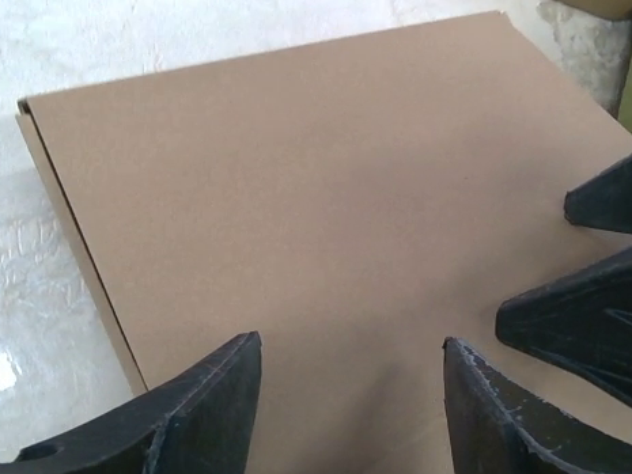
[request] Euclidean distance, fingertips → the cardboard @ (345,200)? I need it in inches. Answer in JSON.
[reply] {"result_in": 2.7}
